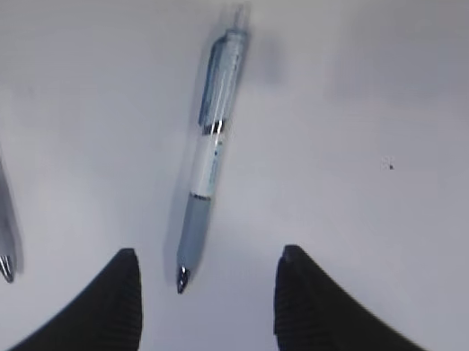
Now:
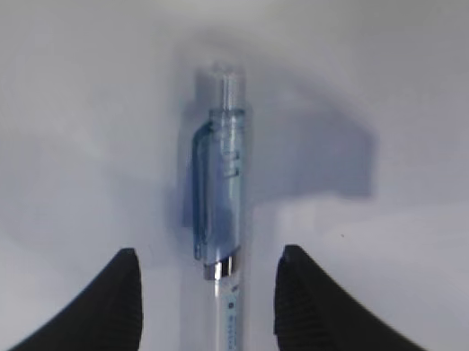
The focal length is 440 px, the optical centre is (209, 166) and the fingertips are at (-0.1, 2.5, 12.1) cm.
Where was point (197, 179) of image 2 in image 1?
[210, 70]
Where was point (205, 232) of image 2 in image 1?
[208, 108]
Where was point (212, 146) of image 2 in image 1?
[224, 50]
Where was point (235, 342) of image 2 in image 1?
[214, 179]
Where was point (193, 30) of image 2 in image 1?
out of view
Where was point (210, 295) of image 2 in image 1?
[204, 144]
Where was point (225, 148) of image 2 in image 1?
[232, 52]
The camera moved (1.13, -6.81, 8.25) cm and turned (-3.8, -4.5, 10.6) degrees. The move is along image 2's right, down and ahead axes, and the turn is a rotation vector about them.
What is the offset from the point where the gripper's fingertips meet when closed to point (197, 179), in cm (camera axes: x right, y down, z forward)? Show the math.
In image 1: (210, 70)
Lens distortion: small
With the camera's turn undone = (210, 70) rotated by (3.8, 4.5, -10.6) degrees = (224, 37)
Parallax in y = 37 - 179 = -142 px
Pixels from centre = 37 - 166 = -129 px
Depth = (focal length * move down - pixels from centre * move ahead) / parallax = (440 * (-6.81) - (-129) * 8.25) / (-142) = (-2996.4 - (-1064.25)) / (-142) = -1932.15 / (-142) = 13.6 cm
Right of the camera = (x - centre x) * depth / focal length = (197 - 209) * 13.6 / 440 = -0.4 cm
Down from the camera = (y - centre y) * depth / focal length = (179 - 166) * 13.6 / 440 = 0.4 cm
From the fingertips = (right, down, depth) - fingertips = (-0.4, 0.4, 13.6) - (-0.1, 2.5, 12.1) = (-0.3, -2.1, 1.5) cm
Between the fingers? no
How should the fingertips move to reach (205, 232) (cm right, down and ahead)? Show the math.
In image 1: (208, 108)
Lens distortion: small
With the camera's turn undone = (208, 108) rotated by (3.8, 4.5, -10.6) degrees = (229, 76)
Parallax in y = 76 - 232 = -156 px
Pixels from centre = 76 - 166 = -90 px
Depth = (focal length * move down - pixels from centre * move ahead) / parallax = (440 * (-6.81) - (-90) * 8.25) / (-156) = (-2996.4 - (-742.5)) / (-156) = -2253.9 / (-156) = 14.4 cm
Right of the camera = (x - centre x) * depth / focal length = (205 - 209) * 14.4 / 440 = -0.1 cm
Down from the camera = (y - centre y) * depth / focal length = (232 - 166) * 14.4 / 440 = 2.2 cm
From the fingertips = (right, down, depth) - fingertips = (-0.1, 2.2, 14.4) - (-0.1, 2.5, 12.1) = (0.0, -0.3, 2.3) cm
Between the fingers? no
